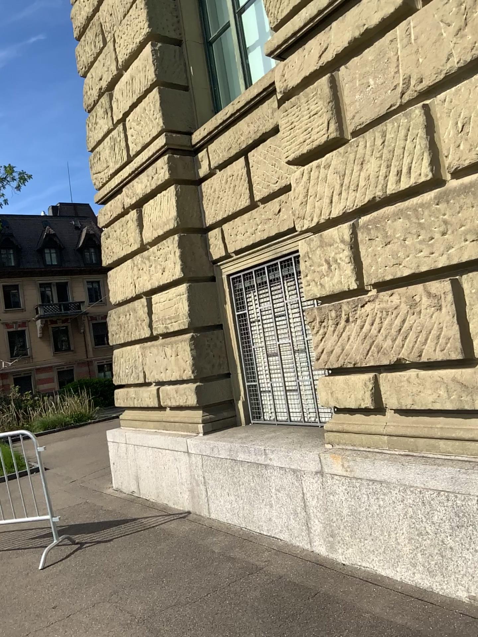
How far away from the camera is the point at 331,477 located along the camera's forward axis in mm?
3557

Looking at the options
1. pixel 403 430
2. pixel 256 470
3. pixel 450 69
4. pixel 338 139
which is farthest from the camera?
pixel 256 470

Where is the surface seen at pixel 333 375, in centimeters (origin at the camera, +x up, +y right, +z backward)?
(-44, 66, -364)

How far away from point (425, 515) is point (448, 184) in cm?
184

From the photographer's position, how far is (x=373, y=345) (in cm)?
335

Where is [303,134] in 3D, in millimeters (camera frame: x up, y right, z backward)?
(1254, 466, -3760)

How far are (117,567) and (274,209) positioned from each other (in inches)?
123

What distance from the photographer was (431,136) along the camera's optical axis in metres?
2.96

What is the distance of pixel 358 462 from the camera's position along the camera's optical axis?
11.2 feet

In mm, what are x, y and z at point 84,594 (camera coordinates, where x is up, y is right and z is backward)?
(-1911, -1033, -3586)

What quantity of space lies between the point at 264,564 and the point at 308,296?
1.84m

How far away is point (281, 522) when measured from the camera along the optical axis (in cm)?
395

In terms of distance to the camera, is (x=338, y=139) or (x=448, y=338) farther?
(x=338, y=139)

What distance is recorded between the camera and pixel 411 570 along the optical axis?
3.07 metres

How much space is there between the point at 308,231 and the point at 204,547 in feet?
8.15

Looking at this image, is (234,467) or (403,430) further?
(234,467)

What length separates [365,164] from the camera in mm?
3338

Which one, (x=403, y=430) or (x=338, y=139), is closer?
(x=403, y=430)

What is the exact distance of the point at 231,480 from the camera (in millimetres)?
4469

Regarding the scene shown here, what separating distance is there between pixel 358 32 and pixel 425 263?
1557 mm

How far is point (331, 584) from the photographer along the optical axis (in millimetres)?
3191

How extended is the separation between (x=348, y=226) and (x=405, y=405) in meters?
1.20

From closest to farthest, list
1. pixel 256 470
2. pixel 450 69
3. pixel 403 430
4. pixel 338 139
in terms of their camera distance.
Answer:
1. pixel 450 69
2. pixel 403 430
3. pixel 338 139
4. pixel 256 470
